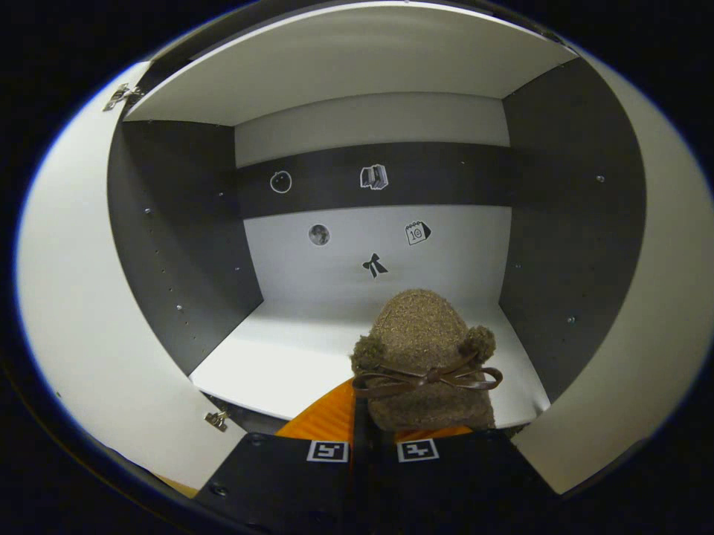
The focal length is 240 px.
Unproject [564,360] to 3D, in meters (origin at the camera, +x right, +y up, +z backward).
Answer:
(0.224, -0.114, -0.168)

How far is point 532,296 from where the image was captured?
269 millimetres

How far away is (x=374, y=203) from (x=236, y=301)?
33.2 cm

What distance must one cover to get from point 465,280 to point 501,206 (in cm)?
16.7

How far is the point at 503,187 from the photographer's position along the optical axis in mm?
324

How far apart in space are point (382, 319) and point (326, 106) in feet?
1.31

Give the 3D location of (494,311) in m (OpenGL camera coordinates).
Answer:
(0.259, -0.094, -0.390)

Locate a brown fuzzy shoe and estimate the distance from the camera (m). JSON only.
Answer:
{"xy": [422, 342], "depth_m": 0.134}

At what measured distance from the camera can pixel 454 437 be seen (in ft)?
0.19

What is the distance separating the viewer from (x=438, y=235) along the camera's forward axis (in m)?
0.39

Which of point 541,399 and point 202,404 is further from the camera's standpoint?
point 202,404

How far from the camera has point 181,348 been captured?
267 millimetres

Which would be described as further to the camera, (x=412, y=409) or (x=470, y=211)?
(x=470, y=211)

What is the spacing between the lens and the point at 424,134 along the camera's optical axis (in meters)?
0.32

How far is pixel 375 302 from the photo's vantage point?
1.528 feet

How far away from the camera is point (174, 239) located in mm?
271

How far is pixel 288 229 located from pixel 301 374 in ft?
0.95

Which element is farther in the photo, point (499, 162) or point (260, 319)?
point (260, 319)
